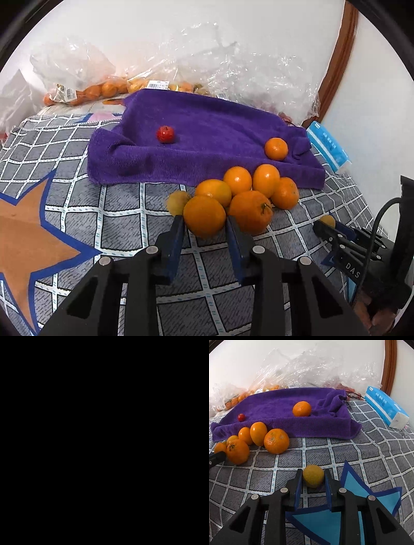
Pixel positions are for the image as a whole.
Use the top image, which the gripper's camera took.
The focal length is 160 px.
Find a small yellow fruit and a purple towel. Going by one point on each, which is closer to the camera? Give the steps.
Small yellow fruit: at (177, 202), depth ≈ 13.5 cm
Purple towel: at (207, 144), depth ≈ 23.1 cm
Comparison: 13.5 < 23.1
Closer to the camera: small yellow fruit
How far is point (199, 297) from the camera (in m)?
0.094
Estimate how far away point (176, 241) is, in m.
0.084
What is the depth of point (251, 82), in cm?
31.8
